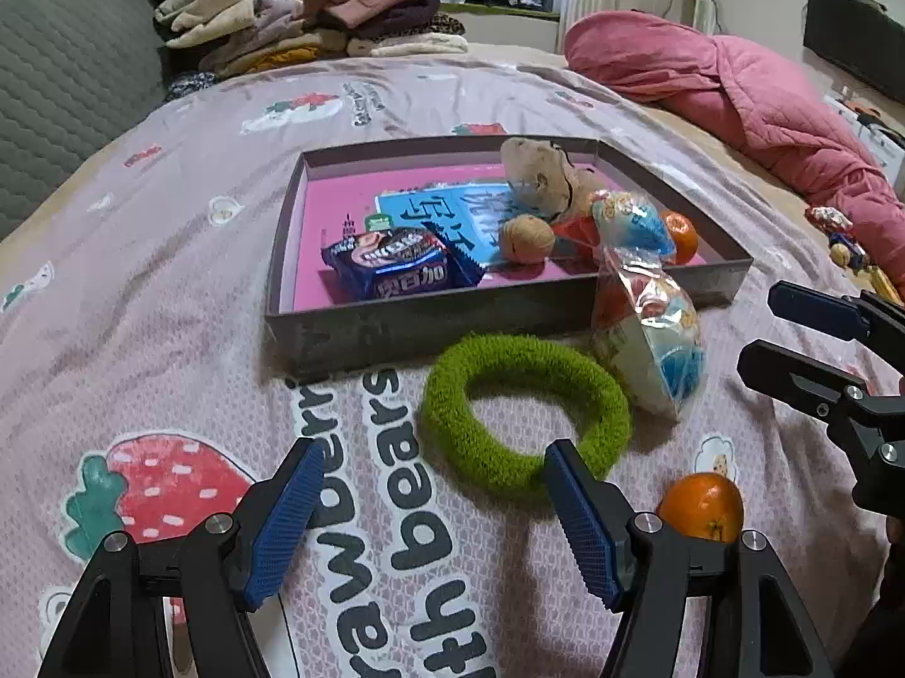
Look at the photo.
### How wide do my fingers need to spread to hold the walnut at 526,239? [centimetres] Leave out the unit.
3.2

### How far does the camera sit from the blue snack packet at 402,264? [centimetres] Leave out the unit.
18.2

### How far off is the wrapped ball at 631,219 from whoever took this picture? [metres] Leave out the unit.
0.189

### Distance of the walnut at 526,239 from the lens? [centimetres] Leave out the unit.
20.6

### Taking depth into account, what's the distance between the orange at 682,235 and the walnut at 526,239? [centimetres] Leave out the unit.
11.2

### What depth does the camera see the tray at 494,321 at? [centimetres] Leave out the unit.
18.1

